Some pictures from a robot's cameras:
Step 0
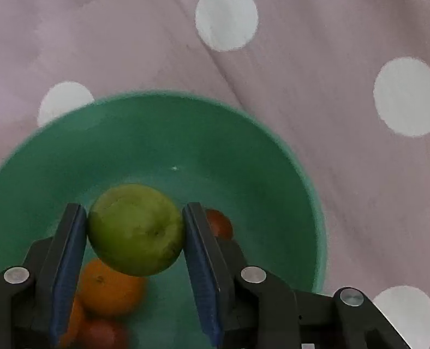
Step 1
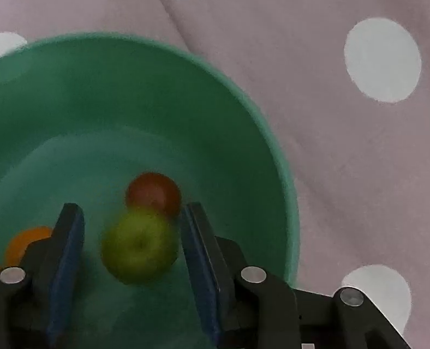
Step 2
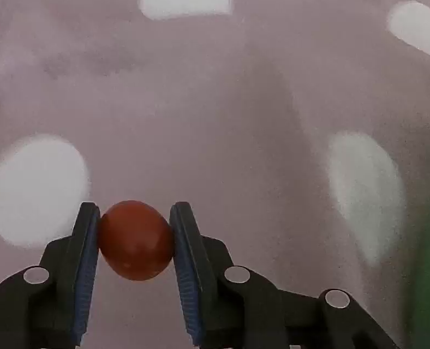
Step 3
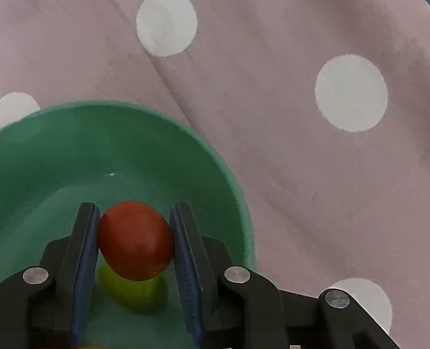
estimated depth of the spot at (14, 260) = 8.6 in
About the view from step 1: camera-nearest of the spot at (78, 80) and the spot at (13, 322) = the spot at (13, 322)
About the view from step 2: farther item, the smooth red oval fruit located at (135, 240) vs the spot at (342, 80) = the spot at (342, 80)
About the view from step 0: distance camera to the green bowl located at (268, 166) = 7.7 in
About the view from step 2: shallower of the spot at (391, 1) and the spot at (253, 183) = the spot at (253, 183)
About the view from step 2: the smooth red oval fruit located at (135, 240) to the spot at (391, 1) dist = 10.8 in
